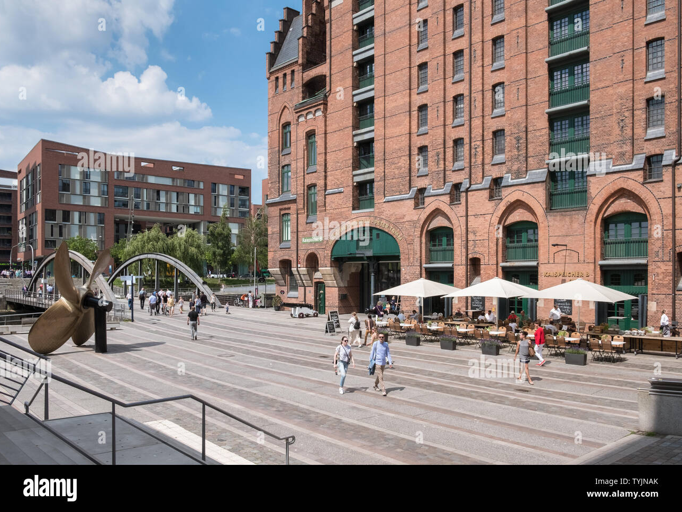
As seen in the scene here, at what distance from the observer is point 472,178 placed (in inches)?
1234

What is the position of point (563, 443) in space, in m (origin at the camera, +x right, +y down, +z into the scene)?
(4.08, 3.44, 9.80)

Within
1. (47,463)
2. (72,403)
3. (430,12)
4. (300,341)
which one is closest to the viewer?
(47,463)

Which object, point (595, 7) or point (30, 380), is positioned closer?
point (30, 380)

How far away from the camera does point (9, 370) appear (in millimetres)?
10911

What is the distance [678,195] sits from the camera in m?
23.1

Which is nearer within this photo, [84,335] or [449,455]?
[449,455]

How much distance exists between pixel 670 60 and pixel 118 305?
38037 mm

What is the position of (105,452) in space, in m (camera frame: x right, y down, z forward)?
(-3.57, 2.98, 8.10)

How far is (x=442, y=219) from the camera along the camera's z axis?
33.0 metres

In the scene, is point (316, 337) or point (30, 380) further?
point (316, 337)

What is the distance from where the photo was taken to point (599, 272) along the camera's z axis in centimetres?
2562

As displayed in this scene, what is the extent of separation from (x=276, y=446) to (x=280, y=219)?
35.9m

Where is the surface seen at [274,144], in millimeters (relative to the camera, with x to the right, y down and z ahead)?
(-5663, -9562, 45716)

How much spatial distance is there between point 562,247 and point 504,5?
14176 mm

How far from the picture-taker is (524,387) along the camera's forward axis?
14917 millimetres

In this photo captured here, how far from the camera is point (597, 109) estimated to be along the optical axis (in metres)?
26.2

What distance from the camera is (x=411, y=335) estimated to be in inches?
944

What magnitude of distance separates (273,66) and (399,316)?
28.2 metres

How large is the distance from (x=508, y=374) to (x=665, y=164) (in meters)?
13.7

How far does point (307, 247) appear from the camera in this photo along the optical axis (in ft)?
138

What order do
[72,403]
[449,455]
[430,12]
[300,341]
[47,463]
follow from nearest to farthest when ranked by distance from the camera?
[47,463] < [449,455] < [72,403] < [300,341] < [430,12]

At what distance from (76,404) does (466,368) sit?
39.1 feet
